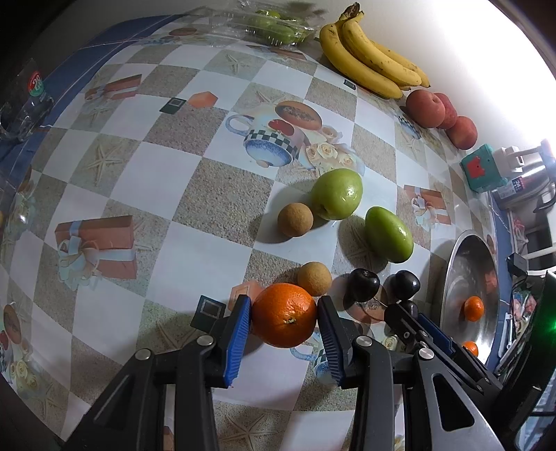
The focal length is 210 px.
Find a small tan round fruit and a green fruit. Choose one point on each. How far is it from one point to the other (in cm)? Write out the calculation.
Small tan round fruit: at (314, 279), depth ≈ 14.6 cm
Green fruit: at (336, 194), depth ≈ 15.0 cm
Gap in the image plane ≈ 6.3 cm
Depth gap = 15.0 - 14.6 = 0.4 cm
Total distance = sqrt(gap in the image plane^2 + depth gap^2) = sqrt(6.3^2 + 0.4^2) = 6.3 cm
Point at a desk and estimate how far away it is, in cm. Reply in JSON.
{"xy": [195, 194], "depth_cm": 15.6}
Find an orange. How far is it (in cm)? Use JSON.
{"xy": [284, 315], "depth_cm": 11.0}
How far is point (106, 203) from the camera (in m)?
0.13
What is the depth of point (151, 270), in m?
0.14
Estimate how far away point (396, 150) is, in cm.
23.2
